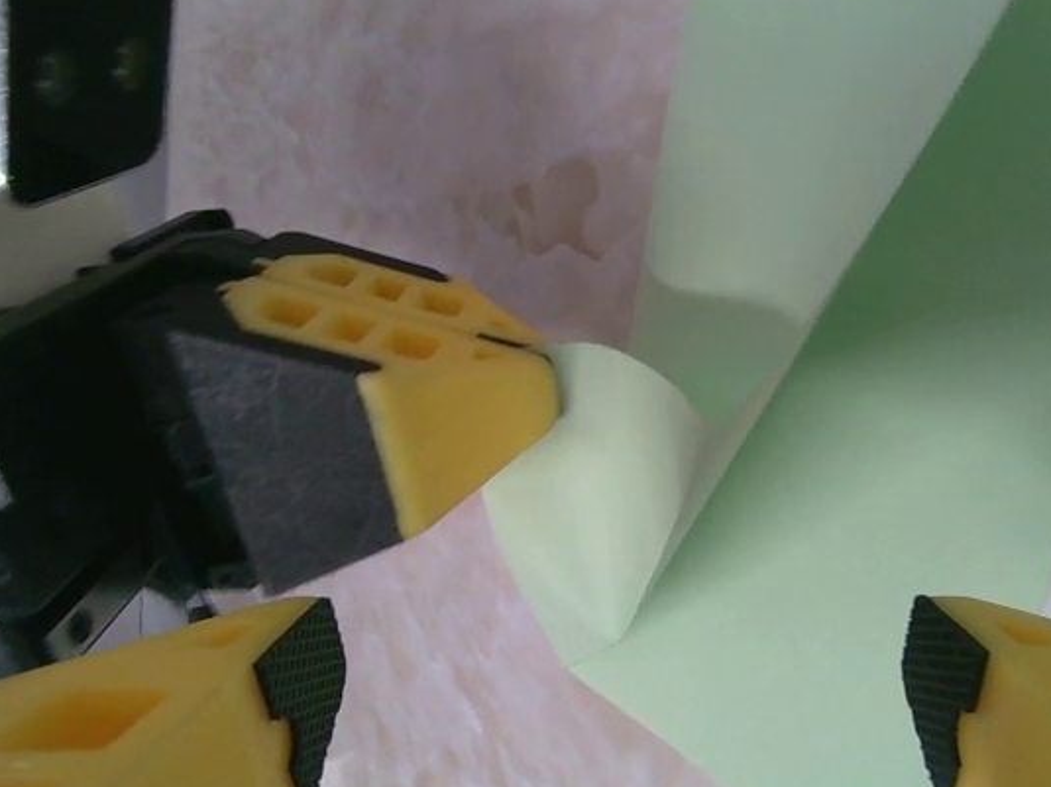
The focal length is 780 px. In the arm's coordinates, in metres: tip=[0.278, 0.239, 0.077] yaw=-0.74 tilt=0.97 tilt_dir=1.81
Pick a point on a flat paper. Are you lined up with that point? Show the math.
Flat paper: pixel (936, 316)
Spot straight below the gripper: (911, 550)
Error right in the picture ~ 0.006 m
Error up in the picture ~ 0.041 m
Picture right, in the arm's axes = (cos(yaw), sin(yaw)) = (cos(-0.74), sin(-0.74)) = (0.738, -0.674)
Picture up, in the arm's axes = (-sin(yaw), cos(yaw)) = (0.674, 0.738)
Move = error right * picture right + error up * picture up = 0.006 * (0.738, -0.674) + 0.041 * (0.674, 0.738) = (0.032, 0.026) m
Target = tip + move = (0.278, 0.239) + (0.032, 0.026) = (0.310, 0.265) m
Distance to move = sqrt(0.032**2 + 0.026**2) = 0.041 m
Lined up (within 0.02 m)? 0.041 >= 0.02, so no
